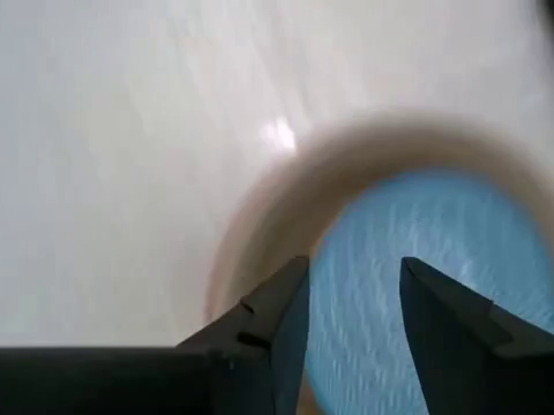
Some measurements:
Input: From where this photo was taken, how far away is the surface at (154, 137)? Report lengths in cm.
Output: Its depth is about 23.8 centimetres.
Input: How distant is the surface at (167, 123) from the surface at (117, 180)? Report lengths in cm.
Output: approx 4.6 centimetres
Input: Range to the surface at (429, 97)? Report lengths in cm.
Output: 25.5 centimetres, roughly.
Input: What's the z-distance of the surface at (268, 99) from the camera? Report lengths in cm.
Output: Depth: 24.6 centimetres.
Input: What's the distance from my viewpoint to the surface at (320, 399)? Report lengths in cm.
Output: It's about 22.5 centimetres away.
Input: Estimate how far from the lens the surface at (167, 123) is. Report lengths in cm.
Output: The depth is 24.0 centimetres.
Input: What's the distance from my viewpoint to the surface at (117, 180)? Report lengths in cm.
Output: That's 23.5 centimetres.
